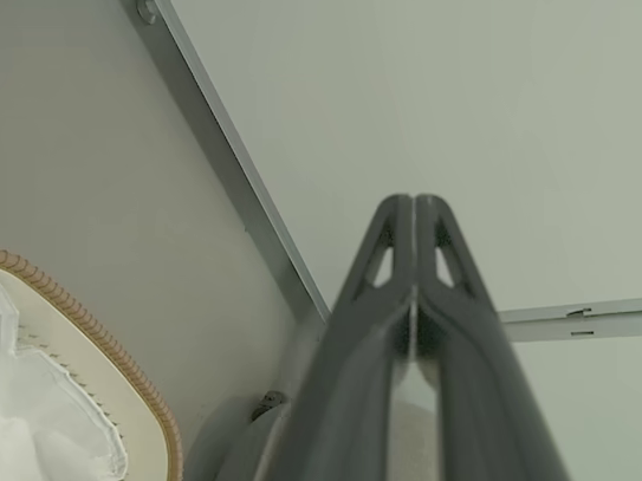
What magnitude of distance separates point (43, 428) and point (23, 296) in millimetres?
151

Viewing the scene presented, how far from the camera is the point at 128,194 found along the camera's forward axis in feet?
2.500

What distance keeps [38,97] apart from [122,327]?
0.277 m

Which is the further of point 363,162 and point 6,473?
point 363,162

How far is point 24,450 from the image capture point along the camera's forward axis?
1.712 ft

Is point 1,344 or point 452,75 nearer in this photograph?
point 1,344

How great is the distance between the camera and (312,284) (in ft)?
3.102

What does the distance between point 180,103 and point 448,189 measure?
425 millimetres

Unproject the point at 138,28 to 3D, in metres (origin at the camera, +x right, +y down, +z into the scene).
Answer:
(-0.252, -0.299, 0.827)

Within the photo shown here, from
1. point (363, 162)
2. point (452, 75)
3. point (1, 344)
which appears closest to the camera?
point (1, 344)

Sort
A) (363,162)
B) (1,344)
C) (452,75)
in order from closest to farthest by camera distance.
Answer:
(1,344)
(452,75)
(363,162)

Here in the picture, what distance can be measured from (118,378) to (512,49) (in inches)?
21.17

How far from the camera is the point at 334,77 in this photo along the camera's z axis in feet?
2.366

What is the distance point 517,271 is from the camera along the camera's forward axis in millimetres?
834

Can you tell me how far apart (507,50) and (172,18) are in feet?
1.356

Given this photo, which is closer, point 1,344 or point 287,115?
point 1,344

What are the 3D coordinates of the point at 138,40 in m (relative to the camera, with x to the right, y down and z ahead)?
(-0.250, -0.281, 0.824)

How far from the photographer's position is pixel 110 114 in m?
0.756

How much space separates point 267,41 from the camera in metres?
0.713

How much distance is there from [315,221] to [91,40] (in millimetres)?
377

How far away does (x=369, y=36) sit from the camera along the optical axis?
2.227 feet

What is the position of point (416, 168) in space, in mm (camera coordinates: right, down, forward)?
(134, -100, 771)

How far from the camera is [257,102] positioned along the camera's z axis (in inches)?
30.20
